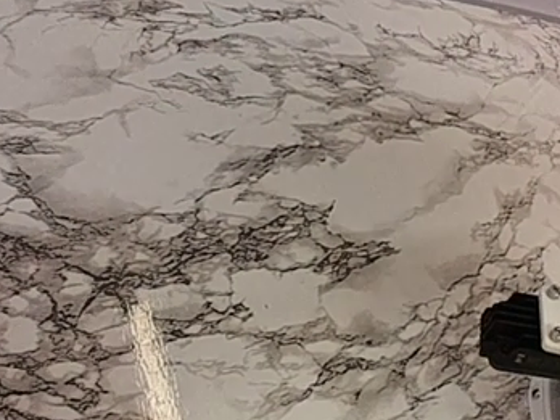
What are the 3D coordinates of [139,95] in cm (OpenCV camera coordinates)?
(-10.5, -8.2, 38.5)

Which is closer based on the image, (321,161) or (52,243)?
(52,243)

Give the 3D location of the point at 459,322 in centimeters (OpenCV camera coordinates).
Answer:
(12.5, 8.1, 36.5)

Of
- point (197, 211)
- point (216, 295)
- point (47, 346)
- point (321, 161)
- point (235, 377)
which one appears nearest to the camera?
point (47, 346)

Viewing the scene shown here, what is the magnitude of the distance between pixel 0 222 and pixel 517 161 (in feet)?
1.442

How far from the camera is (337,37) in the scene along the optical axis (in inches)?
19.53

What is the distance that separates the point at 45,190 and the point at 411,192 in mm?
268

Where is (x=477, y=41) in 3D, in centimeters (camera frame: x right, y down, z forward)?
(22.7, -19.9, 58.4)

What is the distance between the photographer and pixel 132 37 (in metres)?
0.415

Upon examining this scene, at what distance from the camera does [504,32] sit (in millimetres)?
623

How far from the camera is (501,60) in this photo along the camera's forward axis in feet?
1.906

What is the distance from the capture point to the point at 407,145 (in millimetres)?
446

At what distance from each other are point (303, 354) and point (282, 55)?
260 mm

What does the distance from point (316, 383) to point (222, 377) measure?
0.183 feet

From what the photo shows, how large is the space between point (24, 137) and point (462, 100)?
1.300 feet

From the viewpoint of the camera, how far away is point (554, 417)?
28.9 centimetres

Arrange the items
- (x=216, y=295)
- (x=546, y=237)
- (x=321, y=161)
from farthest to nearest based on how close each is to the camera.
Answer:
(x=546, y=237) > (x=321, y=161) > (x=216, y=295)

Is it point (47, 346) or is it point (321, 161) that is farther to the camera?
point (321, 161)

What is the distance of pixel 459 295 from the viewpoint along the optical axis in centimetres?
37.7

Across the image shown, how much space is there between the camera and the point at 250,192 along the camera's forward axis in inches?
14.58

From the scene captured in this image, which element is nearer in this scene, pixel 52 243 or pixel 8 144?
pixel 52 243

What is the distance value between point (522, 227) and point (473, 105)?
0.143 meters

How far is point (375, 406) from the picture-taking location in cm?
31.3
